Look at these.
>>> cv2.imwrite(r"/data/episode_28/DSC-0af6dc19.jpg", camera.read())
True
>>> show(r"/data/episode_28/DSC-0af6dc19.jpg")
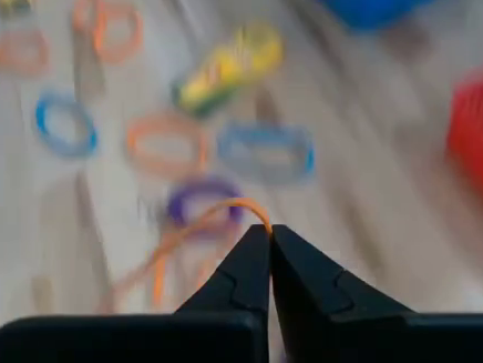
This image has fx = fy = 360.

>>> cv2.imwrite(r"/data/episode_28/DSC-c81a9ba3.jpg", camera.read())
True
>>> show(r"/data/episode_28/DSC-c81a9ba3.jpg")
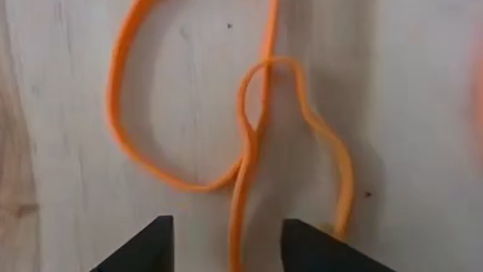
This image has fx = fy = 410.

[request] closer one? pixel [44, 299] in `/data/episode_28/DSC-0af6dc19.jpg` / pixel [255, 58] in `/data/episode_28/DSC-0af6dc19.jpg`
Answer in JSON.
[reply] {"answer": "pixel [44, 299] in `/data/episode_28/DSC-0af6dc19.jpg`"}
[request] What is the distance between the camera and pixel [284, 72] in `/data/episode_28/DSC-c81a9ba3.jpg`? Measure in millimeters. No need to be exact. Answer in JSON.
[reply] {"answer_mm": 118}
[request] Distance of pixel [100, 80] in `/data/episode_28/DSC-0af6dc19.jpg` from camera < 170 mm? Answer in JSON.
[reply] {"answer": false}
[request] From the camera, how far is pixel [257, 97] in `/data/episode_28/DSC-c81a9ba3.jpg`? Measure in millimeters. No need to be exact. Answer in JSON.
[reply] {"answer_mm": 118}
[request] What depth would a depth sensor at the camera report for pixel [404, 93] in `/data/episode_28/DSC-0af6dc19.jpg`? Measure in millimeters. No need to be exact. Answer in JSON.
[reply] {"answer_mm": 279}
